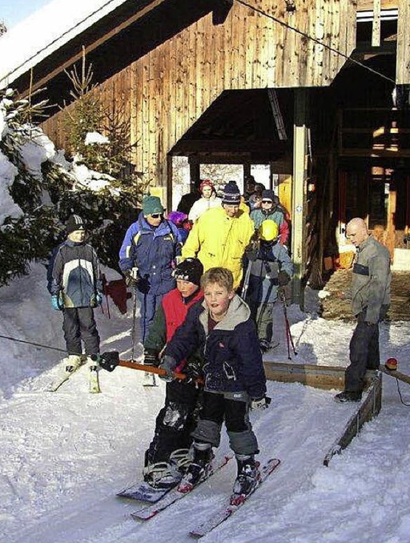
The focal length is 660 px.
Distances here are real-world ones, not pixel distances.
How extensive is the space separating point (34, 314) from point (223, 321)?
4.83 metres

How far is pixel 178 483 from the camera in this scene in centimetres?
509

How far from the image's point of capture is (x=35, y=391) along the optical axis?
7319mm

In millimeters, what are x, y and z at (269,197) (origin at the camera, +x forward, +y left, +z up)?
(9583, -933, 1072)

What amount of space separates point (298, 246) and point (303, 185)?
1.10m

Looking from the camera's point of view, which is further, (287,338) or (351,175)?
(351,175)

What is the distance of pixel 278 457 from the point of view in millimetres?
5652

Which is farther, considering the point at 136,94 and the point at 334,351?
the point at 136,94

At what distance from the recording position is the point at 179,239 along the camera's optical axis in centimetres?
813

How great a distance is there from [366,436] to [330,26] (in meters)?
7.45

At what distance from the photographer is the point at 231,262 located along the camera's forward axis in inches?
317

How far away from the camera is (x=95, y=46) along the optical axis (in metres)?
11.0

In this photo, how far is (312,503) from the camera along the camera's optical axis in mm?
4611

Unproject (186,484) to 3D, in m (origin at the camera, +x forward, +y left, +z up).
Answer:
(5.02, 0.14, -1.61)

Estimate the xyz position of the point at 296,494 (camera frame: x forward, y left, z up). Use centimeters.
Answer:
(479, -66, -161)

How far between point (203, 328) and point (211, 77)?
7569mm

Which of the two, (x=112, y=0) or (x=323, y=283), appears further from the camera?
(x=323, y=283)

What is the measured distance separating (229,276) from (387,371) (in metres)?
3.09

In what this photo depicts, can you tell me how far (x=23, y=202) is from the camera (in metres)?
9.58

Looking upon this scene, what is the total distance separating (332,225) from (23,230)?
10536 millimetres

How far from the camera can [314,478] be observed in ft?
16.1

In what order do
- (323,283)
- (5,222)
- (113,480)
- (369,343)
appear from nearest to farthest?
(113,480) → (369,343) → (5,222) → (323,283)

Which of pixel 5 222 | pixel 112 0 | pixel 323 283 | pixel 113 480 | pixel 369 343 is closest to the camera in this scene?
pixel 113 480
